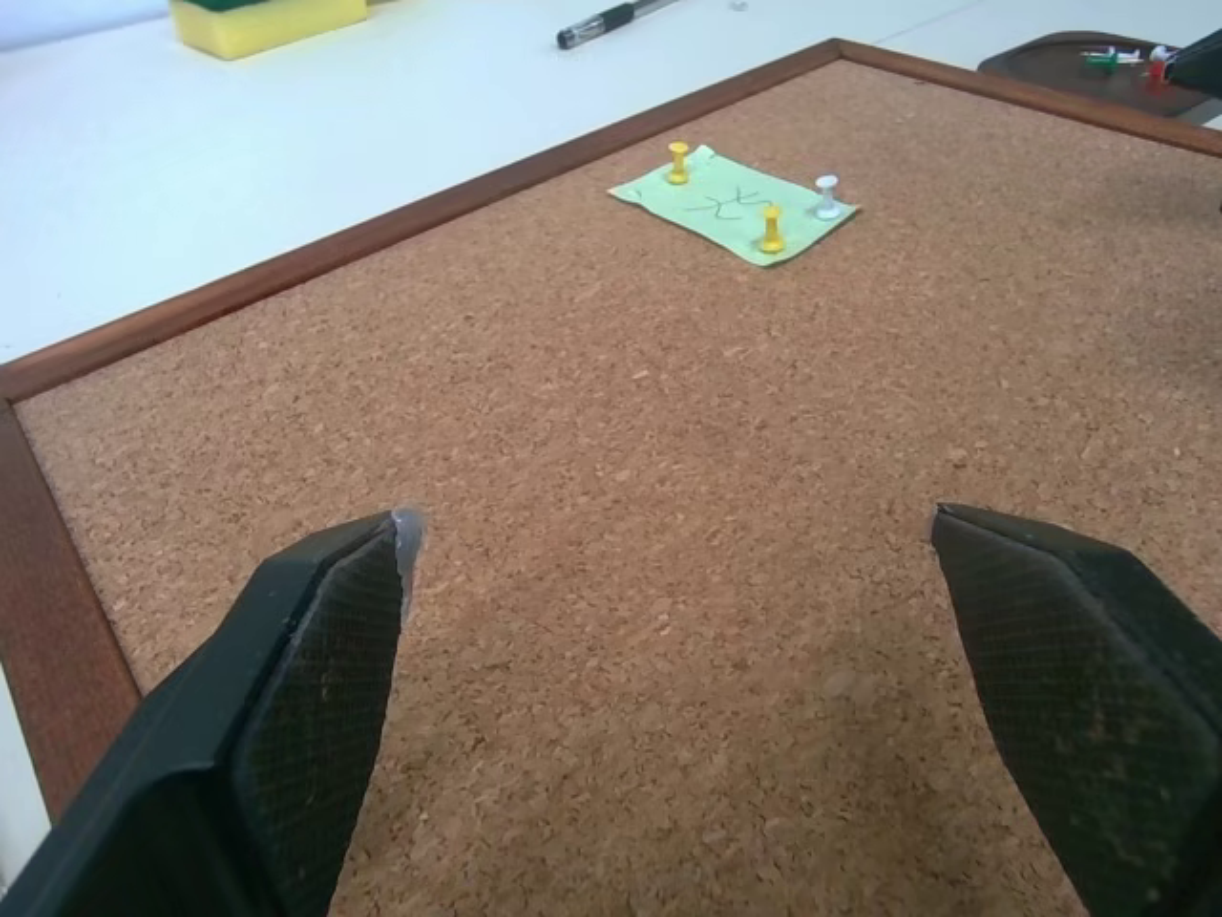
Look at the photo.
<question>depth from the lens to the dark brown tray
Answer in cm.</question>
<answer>33.5 cm, roughly.</answer>
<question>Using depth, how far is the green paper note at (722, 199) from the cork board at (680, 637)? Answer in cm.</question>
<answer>About 17.1 cm apart.</answer>
